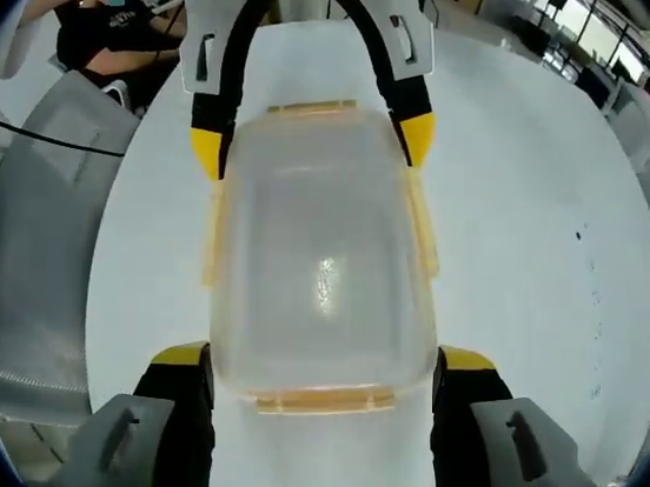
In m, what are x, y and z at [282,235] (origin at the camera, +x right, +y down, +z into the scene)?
(-0.031, -0.005, 0.177)

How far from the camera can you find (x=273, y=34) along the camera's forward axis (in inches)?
13.51

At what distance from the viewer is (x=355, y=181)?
18.3 centimetres

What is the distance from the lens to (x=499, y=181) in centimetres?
21.8

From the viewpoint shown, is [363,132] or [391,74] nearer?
[391,74]

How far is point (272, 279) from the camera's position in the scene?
0.167 meters

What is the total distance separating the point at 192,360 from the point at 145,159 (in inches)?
11.05

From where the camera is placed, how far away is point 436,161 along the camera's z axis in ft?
0.738

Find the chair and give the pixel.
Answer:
(21, 272)

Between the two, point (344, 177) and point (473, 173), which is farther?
point (473, 173)

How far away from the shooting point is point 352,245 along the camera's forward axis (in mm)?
173

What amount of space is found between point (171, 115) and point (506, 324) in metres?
0.463

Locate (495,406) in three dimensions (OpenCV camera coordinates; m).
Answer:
(0.053, 0.050, 0.051)

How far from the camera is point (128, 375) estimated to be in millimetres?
157

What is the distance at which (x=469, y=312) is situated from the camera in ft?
0.575

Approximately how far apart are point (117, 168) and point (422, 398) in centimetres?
44.7

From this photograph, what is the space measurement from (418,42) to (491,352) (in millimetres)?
224

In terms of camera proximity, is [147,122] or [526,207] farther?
[147,122]
